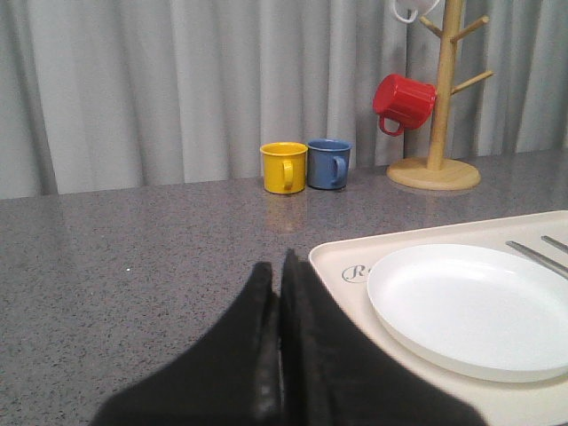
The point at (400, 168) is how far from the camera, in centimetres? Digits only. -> 77.9
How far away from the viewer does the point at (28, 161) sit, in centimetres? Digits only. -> 69.0
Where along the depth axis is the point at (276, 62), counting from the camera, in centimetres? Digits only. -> 72.5
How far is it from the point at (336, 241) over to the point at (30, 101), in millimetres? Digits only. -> 520
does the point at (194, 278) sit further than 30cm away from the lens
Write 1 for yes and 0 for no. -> 1
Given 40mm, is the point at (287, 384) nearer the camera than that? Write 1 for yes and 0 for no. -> 0
